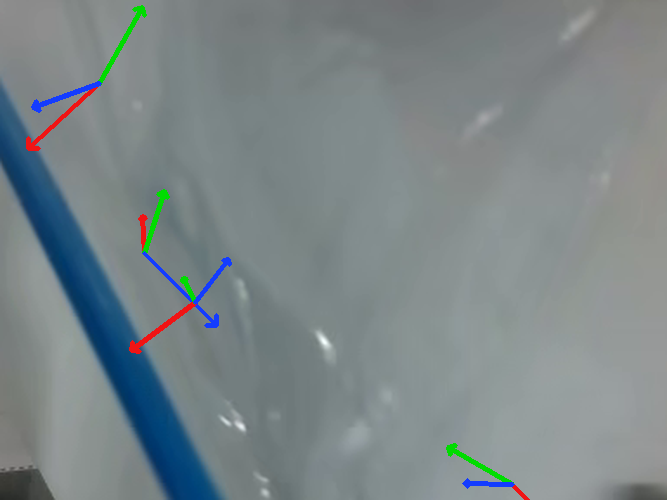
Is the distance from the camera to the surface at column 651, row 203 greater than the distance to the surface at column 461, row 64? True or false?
false
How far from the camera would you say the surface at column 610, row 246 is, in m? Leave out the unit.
0.252
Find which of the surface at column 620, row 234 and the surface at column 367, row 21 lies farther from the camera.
surface at column 367, row 21
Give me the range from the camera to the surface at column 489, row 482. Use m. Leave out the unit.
0.275
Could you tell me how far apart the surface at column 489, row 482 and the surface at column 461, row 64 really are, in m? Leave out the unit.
0.111
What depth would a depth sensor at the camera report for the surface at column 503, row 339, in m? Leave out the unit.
0.274
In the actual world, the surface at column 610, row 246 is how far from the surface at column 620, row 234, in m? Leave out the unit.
0.004
